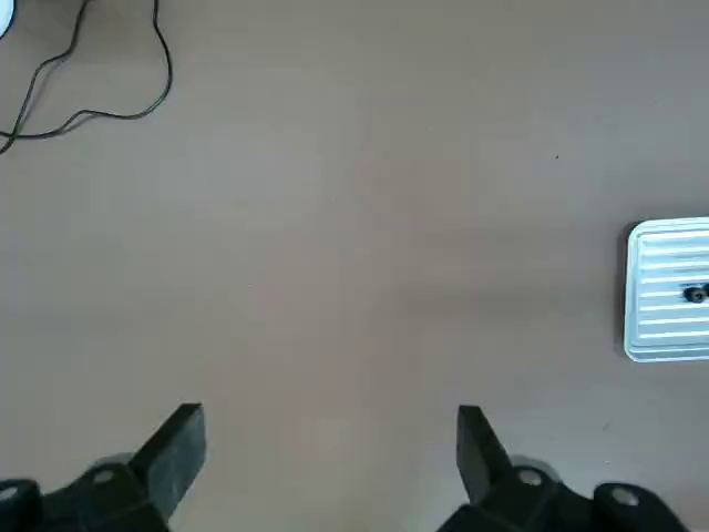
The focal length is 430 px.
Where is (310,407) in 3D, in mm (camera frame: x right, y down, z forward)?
(-68, 200, 636)

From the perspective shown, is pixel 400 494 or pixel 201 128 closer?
pixel 201 128

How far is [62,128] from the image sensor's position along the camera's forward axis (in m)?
0.580

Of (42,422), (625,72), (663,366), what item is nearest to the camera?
(625,72)

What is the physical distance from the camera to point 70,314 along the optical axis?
623 millimetres

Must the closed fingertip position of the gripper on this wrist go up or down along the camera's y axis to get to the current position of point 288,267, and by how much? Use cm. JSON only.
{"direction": "up", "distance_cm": 5.7}

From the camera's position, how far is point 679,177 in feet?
1.861

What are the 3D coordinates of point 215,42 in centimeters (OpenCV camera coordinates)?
(-18.4, -29.9, 55.6)

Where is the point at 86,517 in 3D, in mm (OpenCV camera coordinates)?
(-51, 46, 80)

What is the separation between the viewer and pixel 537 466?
0.324 feet

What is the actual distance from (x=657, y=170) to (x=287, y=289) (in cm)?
52.5

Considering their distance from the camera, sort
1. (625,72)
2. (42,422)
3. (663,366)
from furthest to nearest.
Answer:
(42,422) > (663,366) > (625,72)

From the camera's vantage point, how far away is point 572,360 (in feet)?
2.012

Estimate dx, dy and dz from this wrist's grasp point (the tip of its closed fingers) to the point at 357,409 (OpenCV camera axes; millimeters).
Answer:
(10, 152, 479)

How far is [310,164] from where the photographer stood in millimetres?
578

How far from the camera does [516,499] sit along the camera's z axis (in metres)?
0.088

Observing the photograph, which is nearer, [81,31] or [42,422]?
[81,31]

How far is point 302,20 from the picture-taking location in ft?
1.800

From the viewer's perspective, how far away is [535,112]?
559 millimetres

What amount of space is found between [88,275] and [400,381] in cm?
47.6

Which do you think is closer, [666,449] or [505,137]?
[505,137]

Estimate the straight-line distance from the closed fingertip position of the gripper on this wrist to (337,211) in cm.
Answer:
45.2

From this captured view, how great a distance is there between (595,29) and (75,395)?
88.5 centimetres

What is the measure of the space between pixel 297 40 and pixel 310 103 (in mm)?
80

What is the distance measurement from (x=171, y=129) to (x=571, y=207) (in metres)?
0.550

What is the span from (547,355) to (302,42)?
54.3 cm

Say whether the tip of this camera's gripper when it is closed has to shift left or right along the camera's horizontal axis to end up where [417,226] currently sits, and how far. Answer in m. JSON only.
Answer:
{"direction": "right", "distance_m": 0.091}
